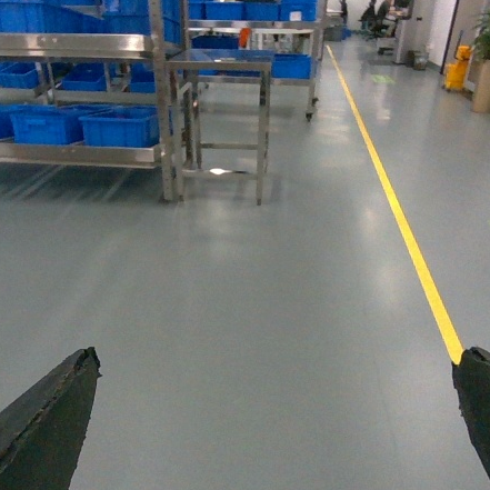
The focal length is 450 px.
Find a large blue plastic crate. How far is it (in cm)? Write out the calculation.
Position in the image: (122, 128)
Edge pixels: (83, 127), (158, 127)
Size in the image = 158 - 83 = 75 px
Physical size ≈ 39.6 cm
Depth = focal length · physical size / size in the image = 450 · 39.6 / 75 = 237.6 cm
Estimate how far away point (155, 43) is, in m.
2.188
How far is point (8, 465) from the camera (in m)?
0.066
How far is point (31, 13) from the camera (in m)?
2.153
